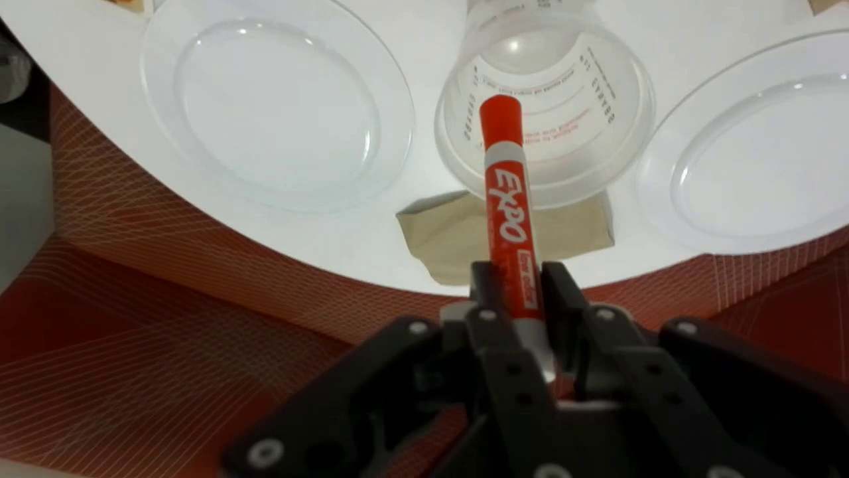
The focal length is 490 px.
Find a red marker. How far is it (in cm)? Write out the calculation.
Pixel: (511, 244)
Edge pixels: (489, 242), (533, 237)
Apparent span = √((533 - 489)² + (242 - 237)²) = 44 px
True span ≈ 1.5 cm
Depth = focal length · true span / apparent span = 490 · 1.5 / 44 = 16.7 cm
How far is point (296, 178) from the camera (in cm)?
38.0
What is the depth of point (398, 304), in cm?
97.3
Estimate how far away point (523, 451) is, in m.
0.073
